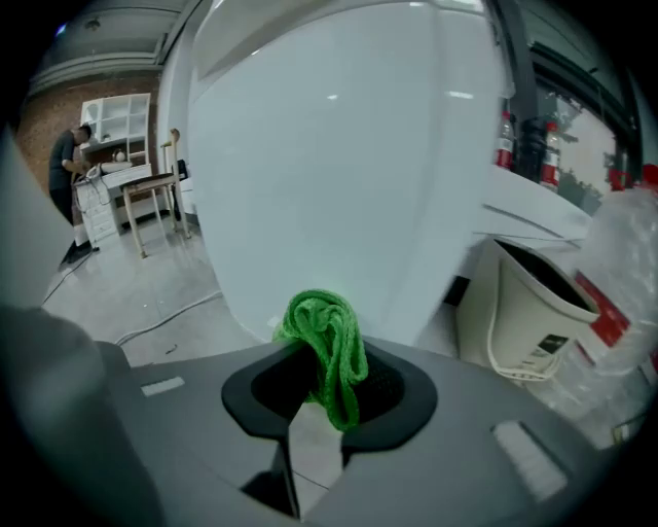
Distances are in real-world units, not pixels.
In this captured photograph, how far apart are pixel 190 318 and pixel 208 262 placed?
12.14 inches

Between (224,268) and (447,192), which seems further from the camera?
(224,268)

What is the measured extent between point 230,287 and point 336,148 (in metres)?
0.233

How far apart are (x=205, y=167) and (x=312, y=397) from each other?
0.799ft

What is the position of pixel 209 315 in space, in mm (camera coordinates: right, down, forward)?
(-314, 142, 327)

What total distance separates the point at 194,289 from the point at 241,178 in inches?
19.34

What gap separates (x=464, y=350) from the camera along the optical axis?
0.255m

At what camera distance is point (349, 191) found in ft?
0.265

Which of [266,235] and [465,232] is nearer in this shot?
[465,232]

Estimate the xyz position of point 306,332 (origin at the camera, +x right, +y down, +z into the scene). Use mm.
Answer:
(-15, 45, 91)

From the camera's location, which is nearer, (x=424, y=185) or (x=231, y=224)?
(x=424, y=185)

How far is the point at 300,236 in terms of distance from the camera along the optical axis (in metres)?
0.109

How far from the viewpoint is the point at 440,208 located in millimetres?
65

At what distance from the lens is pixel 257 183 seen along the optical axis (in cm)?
10.6

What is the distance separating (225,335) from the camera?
11.49 inches

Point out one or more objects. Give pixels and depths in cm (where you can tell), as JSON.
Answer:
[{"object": "cloth", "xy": [327, 346]}, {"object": "white panel", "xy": [338, 166], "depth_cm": 7.7}]

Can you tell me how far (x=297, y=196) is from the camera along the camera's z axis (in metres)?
0.096

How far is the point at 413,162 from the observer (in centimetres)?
6.1
